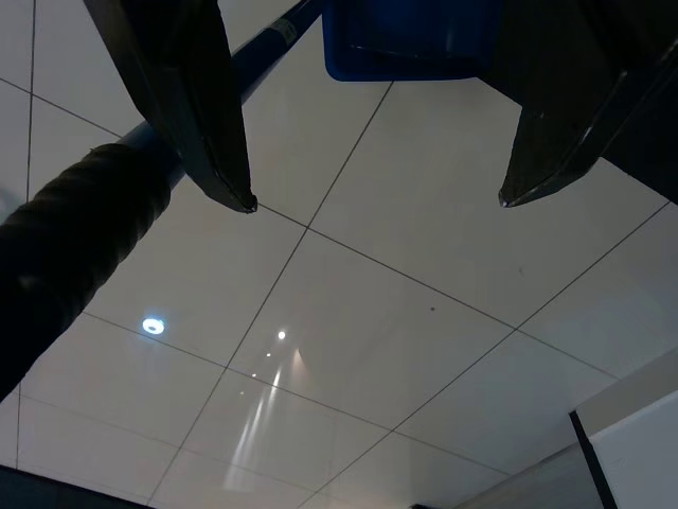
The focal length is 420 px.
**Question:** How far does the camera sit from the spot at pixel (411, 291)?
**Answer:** Around 88.8 cm.

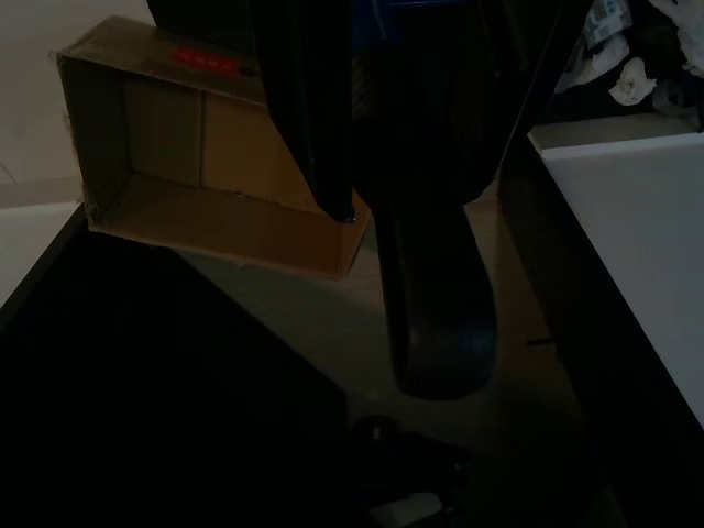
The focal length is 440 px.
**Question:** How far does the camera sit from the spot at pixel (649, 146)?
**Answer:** Around 64.4 cm.

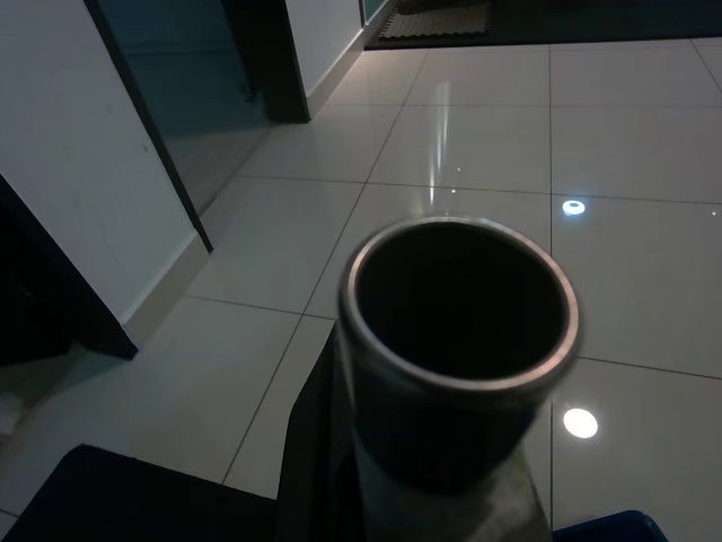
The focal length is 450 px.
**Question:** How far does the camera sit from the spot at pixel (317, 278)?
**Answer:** Around 105.6 cm.

